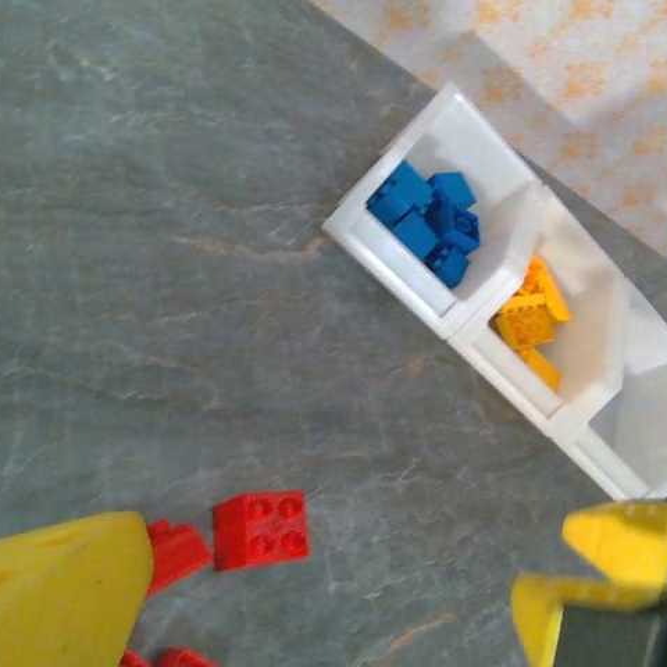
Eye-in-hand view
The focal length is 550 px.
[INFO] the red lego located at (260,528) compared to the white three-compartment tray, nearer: The red lego.
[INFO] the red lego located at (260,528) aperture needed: 1.2 inches.
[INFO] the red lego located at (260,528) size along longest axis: 1.8 inches.
